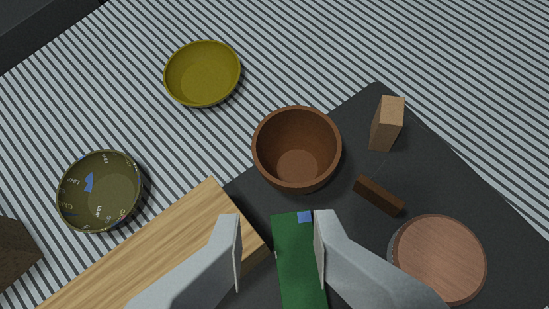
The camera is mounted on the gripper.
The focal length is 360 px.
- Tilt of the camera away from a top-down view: 23 deg
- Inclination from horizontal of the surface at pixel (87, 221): 48 deg
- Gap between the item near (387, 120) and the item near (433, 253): 8.2 centimetres
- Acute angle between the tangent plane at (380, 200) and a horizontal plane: 89 deg
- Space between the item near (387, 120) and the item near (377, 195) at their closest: 4.4 centimetres
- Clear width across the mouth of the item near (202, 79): 9.4 centimetres
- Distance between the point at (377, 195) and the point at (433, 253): 7.4 centimetres
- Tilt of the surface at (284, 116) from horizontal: 87 deg
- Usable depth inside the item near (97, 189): 3.0 centimetres
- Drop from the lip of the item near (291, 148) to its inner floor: 6.7 centimetres
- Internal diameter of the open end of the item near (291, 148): 8.0 centimetres
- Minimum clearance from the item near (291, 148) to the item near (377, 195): 2.4 centimetres
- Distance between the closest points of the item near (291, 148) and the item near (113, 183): 13.1 centimetres
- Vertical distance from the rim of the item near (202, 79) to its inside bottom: 2.1 centimetres
